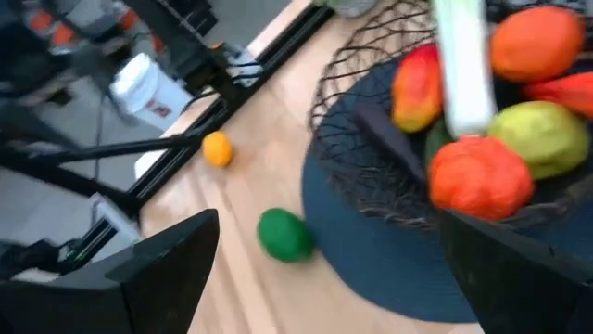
Input: is the camera less than 10 cm away from pixel (561, 100)
Output: no
Input: Need to know the nearer one: pixel (313, 217) or pixel (236, 31).
Output: Of pixel (313, 217) and pixel (236, 31), the one in front from the camera's view is pixel (313, 217).
Input: closer one? pixel (475, 156) / pixel (334, 35)
Output: Looking at pixel (475, 156) and pixel (334, 35), what sits nearer the lens is pixel (475, 156).
Input: distance from camera to pixel (505, 127)?
Output: Pixel (505, 127) appears at a camera distance of 27.2 cm.
Input: What is the direct line distance between pixel (505, 127) and pixel (561, 100)?
Output: In the real scene, pixel (505, 127) and pixel (561, 100) are separated by 4.8 cm, point to point.
Input: What depth does the camera see pixel (449, 222) at?
Output: The distance between the camera and pixel (449, 222) comes out to 9.8 cm.
Input: How distant is pixel (475, 156) from pixel (334, 35)?
Output: The real-world distance between pixel (334, 35) and pixel (475, 156) is approximately 44.9 cm.
